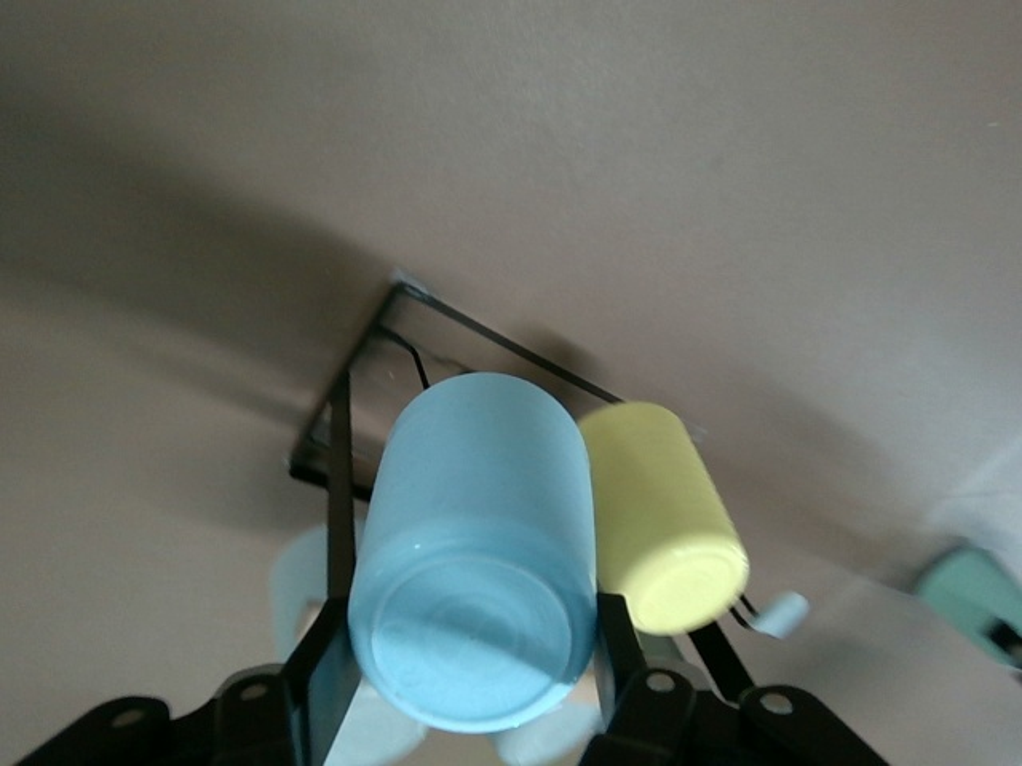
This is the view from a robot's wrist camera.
Operator: Project the centers of the yellow cup at (673, 557) and the light blue cup at (473, 607) onto the image's horizontal axis. Which end of the resulting interval, right or left, comes from the light blue cup at (473, 607)?
Robot: left
Operator: Sweeping a sheet leftward across the whole view, which ends up covered first: the light blue cup at (473, 607) or the yellow cup at (673, 557)?
Robot: the yellow cup
